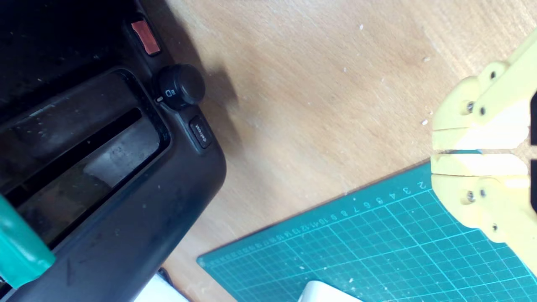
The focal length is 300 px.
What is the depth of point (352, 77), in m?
0.272
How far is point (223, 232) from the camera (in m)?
0.474
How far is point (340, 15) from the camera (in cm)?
25.0
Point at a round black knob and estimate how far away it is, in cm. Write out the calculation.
Position in the image: (181, 83)
Edge pixels: (160, 91), (203, 79)
Apparent size = √((203 − 160)² + (91 − 79)²) = 45 px
True size ≈ 4.0 cm
Distance from the camera = focal length × true size ÷ apparent size = 300 × 4.0 ÷ 45 = 26.7 cm
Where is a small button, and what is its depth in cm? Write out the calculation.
Position in the image: (198, 127)
Edge pixels: (193, 118), (209, 145)
Apparent size = √((209 − 193)² + (145 − 118)²) = 31 px
True size ≈ 3.1 cm
Distance from the camera = focal length × true size ÷ apparent size = 300 × 3.1 ÷ 31 = 30.0 cm
